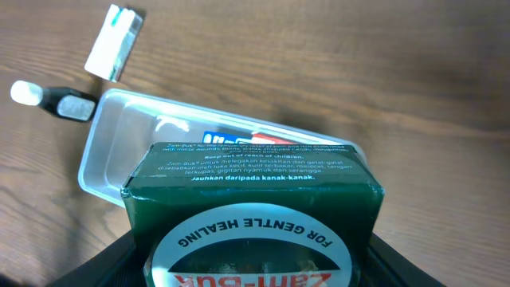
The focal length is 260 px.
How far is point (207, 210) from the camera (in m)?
0.061
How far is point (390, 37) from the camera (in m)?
0.325
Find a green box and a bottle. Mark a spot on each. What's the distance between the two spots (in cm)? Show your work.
Green box: at (252, 214), depth ≈ 6.1 cm
Bottle: at (72, 104), depth ≈ 40.0 cm
Offset in the image plane ≈ 29.2 cm
Depth offset = 40.0 − 6.1 = 33.9 cm
Distance = √(offset in the image plane² + depth offset²) = √(29.2² + 33.9²) = 44.7 cm
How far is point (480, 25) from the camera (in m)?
0.296
